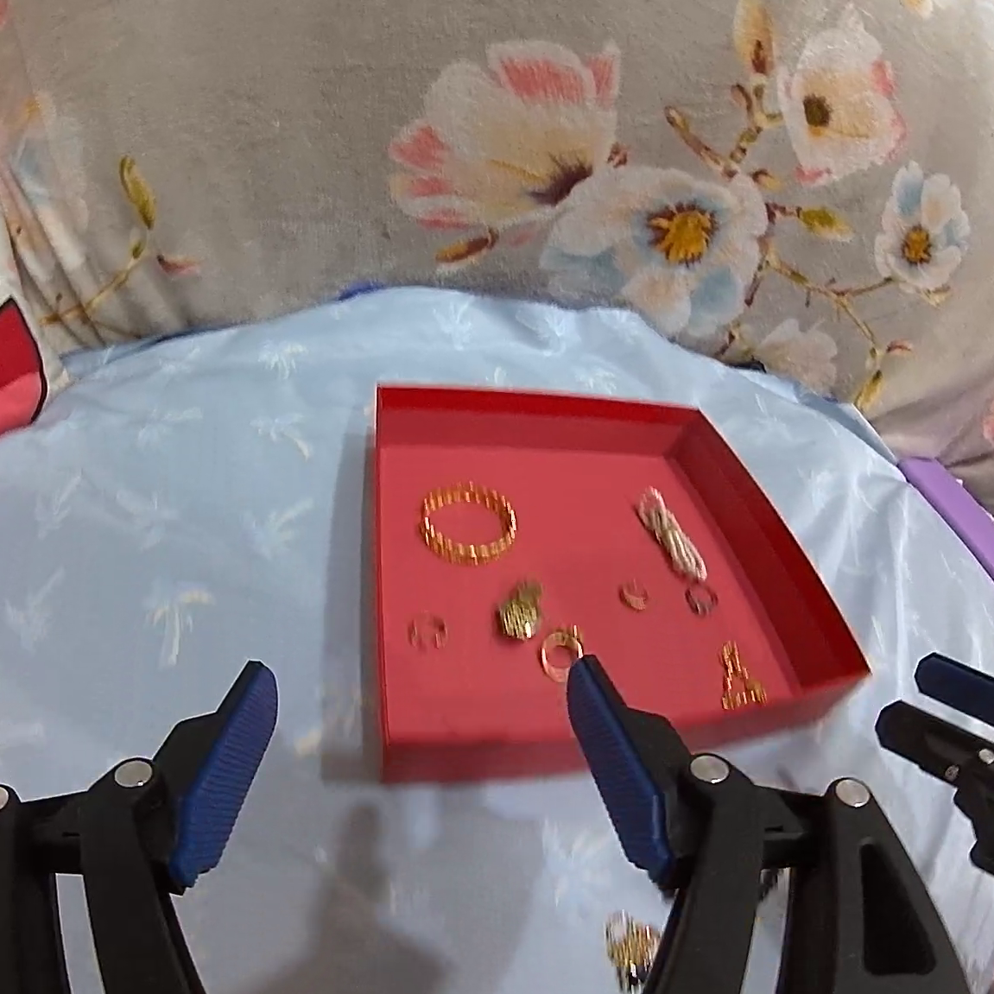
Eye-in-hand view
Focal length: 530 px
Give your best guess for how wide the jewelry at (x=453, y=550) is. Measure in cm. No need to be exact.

approximately 6 cm

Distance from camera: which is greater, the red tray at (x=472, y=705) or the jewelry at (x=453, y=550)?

the jewelry

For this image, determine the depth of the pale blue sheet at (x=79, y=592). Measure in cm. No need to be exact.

approximately 25 cm

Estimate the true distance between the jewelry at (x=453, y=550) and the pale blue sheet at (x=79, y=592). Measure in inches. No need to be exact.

approximately 8 in

